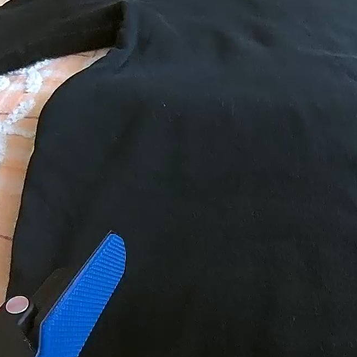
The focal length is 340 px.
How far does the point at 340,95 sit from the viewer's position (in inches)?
7.32

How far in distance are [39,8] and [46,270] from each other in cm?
24.5

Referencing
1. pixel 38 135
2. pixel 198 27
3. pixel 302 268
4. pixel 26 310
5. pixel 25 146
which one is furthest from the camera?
pixel 198 27

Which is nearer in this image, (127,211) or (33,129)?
(127,211)

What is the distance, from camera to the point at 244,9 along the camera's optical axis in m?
0.264

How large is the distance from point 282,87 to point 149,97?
8.0 centimetres

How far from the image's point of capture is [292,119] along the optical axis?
17.3 cm

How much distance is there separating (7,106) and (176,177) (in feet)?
0.451

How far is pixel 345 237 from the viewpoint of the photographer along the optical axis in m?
0.143

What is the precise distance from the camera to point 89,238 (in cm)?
15.2

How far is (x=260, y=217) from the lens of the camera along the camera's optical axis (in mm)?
152

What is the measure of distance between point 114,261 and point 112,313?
3.8cm

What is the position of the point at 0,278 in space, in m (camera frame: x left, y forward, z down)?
(0.097, 0.157, 0.054)

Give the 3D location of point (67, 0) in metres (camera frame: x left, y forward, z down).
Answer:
(0.113, 0.274, -0.159)

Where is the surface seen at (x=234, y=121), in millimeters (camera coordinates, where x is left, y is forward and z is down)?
(-29, 174, -30)

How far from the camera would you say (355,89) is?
0.633 ft

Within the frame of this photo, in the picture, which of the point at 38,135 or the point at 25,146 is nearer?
the point at 38,135

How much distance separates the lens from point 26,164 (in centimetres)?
18.5

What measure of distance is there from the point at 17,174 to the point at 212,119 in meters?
0.117

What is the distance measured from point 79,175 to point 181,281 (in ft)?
0.231

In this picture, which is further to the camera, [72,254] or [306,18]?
[306,18]

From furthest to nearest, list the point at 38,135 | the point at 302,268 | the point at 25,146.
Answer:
the point at 25,146 > the point at 38,135 > the point at 302,268

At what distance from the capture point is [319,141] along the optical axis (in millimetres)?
165
